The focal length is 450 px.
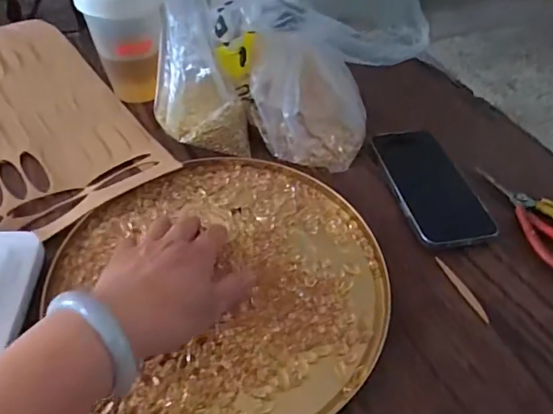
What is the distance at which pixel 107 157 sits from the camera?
48.7 centimetres

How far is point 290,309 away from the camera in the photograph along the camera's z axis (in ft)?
1.227

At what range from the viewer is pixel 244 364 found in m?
0.345

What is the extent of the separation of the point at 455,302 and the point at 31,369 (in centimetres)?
32.4

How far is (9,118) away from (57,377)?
38.1cm

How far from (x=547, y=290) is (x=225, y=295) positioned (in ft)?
0.935

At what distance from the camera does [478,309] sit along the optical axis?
387 mm

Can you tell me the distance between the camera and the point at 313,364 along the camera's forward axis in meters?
0.347

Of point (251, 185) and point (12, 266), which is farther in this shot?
point (251, 185)

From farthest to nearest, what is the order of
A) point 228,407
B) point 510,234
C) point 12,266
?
1. point 510,234
2. point 12,266
3. point 228,407

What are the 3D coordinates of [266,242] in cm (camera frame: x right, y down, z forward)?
(-0.9, 3.2, 41.4)

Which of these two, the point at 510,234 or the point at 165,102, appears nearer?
the point at 510,234

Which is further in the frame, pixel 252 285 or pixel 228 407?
pixel 252 285

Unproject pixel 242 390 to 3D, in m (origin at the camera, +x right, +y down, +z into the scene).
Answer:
(-0.025, 0.135, 0.333)

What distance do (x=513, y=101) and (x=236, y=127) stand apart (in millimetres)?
1623

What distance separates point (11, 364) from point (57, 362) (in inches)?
0.90

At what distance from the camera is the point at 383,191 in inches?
18.28

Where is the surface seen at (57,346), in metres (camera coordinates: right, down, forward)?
(-0.125, 0.080, 0.260)

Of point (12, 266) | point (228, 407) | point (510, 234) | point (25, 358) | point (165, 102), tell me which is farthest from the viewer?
point (165, 102)

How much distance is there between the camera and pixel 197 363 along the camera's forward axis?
0.344 meters

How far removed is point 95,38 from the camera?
50.1cm

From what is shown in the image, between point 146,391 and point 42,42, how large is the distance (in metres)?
0.510

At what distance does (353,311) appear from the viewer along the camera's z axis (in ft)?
1.235
